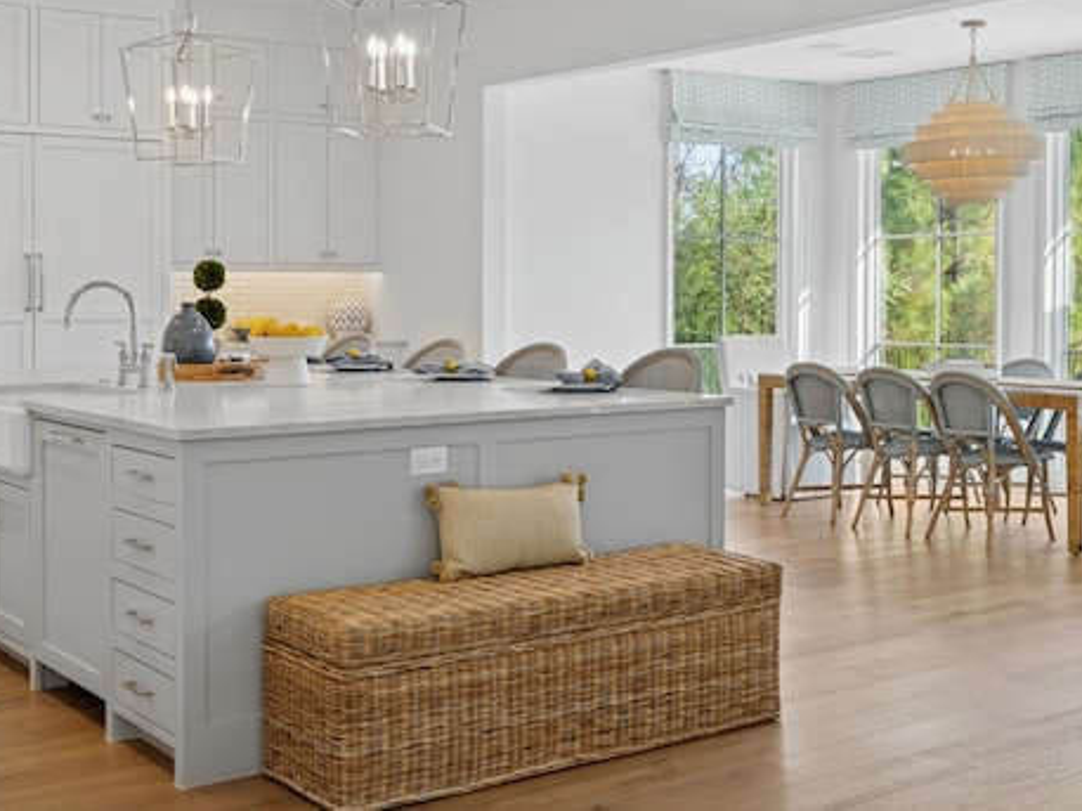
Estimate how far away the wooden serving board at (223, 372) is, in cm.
549.2
